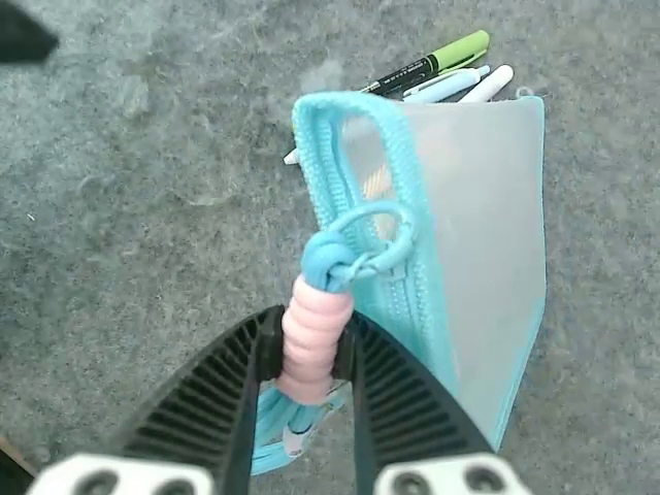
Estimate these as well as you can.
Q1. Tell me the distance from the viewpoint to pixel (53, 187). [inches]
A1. 10.2in

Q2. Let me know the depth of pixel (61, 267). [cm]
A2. 25.6cm

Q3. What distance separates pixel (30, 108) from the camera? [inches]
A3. 10.2in

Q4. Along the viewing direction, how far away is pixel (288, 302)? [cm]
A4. 27.4cm

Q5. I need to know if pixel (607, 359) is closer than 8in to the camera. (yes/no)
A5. no

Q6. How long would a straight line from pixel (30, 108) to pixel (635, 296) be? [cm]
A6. 38.9cm

